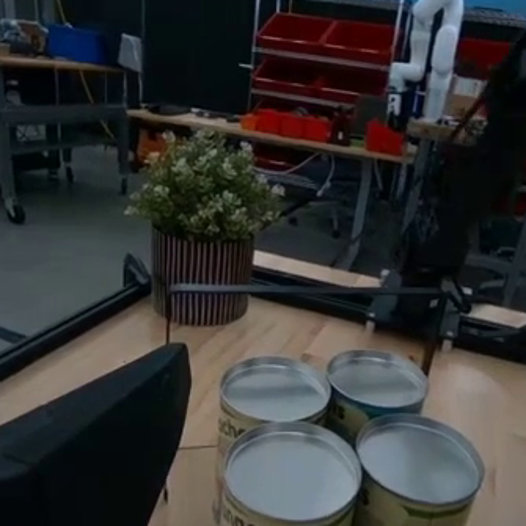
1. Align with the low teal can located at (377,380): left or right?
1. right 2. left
1.
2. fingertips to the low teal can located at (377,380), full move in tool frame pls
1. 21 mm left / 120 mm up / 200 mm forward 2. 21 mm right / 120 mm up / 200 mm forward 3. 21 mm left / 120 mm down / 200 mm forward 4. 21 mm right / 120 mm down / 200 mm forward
4.
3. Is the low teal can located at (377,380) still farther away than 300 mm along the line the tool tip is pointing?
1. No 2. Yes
1.
